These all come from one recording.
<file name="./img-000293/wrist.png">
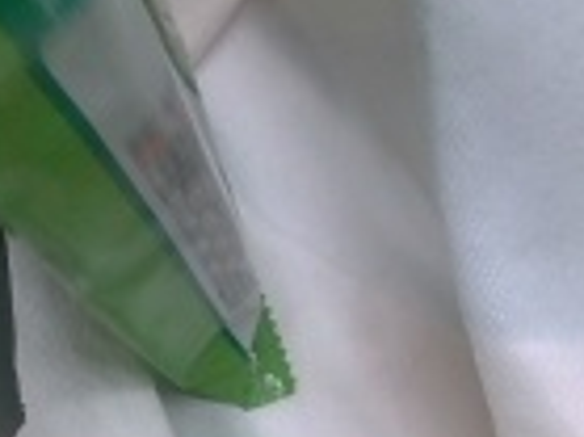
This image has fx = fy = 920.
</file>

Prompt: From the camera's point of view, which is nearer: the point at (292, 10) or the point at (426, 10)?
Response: The point at (426, 10)

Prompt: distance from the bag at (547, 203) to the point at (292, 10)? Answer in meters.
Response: 0.089 m

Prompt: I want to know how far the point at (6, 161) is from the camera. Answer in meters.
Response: 0.072 m

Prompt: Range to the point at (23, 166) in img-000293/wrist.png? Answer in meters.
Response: 0.073 m

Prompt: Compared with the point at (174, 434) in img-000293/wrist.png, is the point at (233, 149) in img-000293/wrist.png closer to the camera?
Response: No

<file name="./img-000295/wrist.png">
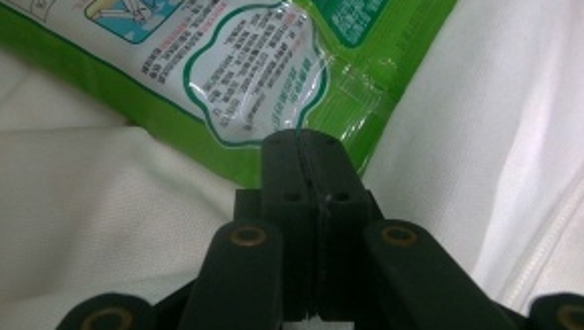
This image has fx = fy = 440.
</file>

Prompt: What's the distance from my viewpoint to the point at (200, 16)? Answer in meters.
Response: 0.124 m

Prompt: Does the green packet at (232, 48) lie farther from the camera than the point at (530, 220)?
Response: No

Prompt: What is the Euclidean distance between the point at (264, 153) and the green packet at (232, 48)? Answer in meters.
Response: 0.047 m

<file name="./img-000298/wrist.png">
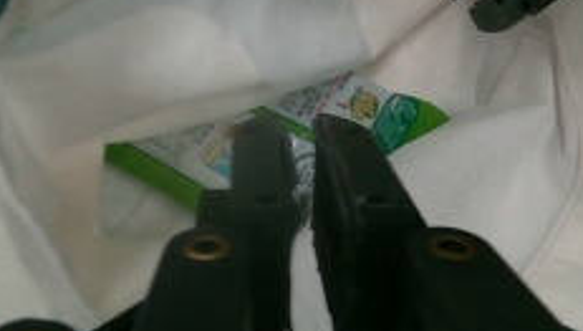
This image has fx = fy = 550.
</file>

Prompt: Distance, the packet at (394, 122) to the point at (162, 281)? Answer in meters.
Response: 0.217 m

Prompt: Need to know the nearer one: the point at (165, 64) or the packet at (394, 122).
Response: The point at (165, 64)

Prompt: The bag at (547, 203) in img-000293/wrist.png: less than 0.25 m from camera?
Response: Yes

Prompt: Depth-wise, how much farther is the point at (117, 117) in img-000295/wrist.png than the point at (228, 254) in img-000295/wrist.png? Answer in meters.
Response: 0.068 m

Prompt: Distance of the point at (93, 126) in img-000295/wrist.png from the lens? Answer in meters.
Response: 0.130 m

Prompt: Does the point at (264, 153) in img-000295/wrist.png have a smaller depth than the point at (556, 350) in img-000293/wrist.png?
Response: Yes

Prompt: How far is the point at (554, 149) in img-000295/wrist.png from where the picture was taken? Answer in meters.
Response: 0.152 m

